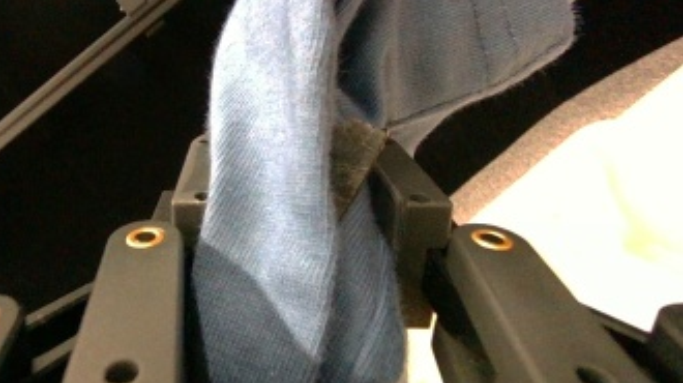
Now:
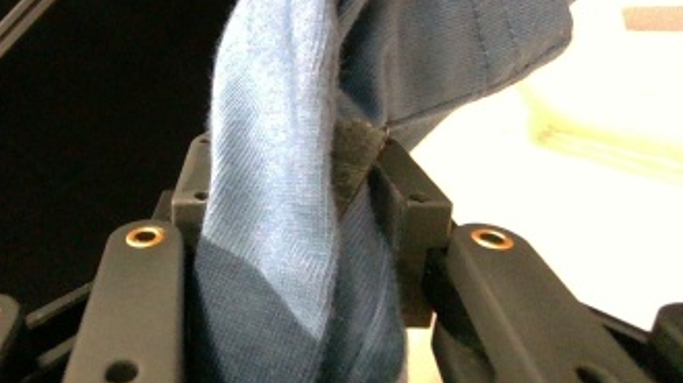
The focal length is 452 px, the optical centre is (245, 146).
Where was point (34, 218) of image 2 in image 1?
[81, 239]
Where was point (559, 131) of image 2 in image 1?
[650, 241]
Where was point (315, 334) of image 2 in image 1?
moved
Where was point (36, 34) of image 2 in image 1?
[111, 67]
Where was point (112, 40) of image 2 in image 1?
[179, 79]
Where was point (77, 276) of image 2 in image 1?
hidden
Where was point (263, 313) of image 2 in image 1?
moved
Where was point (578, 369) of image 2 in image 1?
on the gripper
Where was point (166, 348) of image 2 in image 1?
on the gripper
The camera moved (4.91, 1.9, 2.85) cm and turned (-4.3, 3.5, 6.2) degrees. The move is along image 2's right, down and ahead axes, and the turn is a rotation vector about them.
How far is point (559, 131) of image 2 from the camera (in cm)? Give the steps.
Match in image 1: (650, 241)
Lens distortion: small
Corrected for the turn = (650, 241) rotated by (4.3, -3.5, -6.2) degrees = (605, 162)
Parallax in x = 605 − 559 = 46 px
Pixels from centre = 605 − 245 = 360 px
Depth = (focal length × move right − pixels from centre × move ahead) / parallax = (452 × 4.91 − 360 × 2.85) / 46 = (2219.32 − 1026) / 46 = 1193.32 / 46 = 25.9 cm
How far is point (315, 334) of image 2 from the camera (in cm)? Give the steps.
Match in image 1: it moved, so can't triangulate
Depth by eye ≈ 6.5 cm
